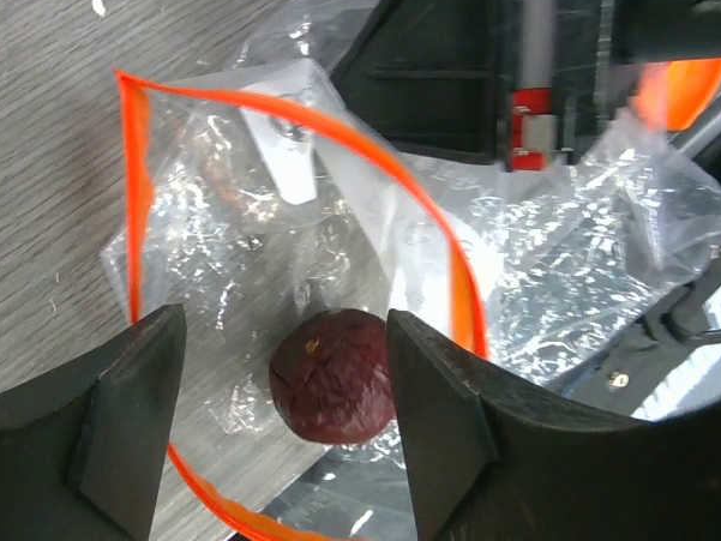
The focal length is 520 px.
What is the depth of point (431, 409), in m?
0.105
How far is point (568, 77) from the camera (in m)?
0.114
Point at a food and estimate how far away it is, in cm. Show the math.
Location: (329, 382)
Edges: (322, 313), (337, 443)
Apparent size = sqrt((337 - 322)^2 + (443 - 313)^2) = 131 px
Actual size: about 4.7 cm
Depth = focal length * actual size / apparent size = 520 * 4.7 / 131 = 18.7 cm
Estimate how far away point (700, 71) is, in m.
0.243
